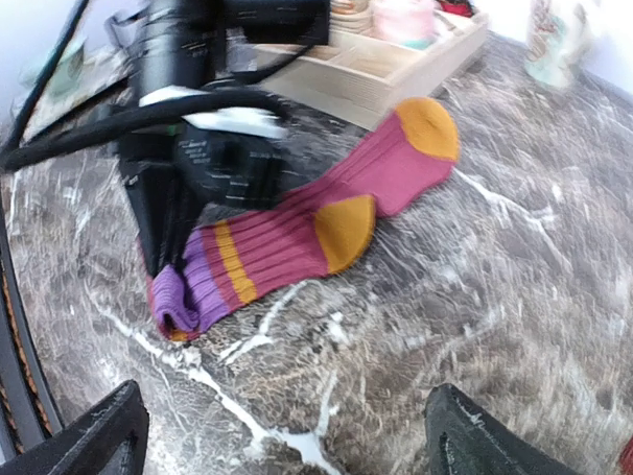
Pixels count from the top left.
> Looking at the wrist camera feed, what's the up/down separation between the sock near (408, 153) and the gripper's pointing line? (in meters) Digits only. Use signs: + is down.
-0.021
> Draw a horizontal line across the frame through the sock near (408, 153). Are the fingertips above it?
no
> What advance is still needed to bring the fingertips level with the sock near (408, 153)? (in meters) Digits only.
0.211
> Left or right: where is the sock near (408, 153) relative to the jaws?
right
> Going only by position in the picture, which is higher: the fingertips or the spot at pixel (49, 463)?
the fingertips
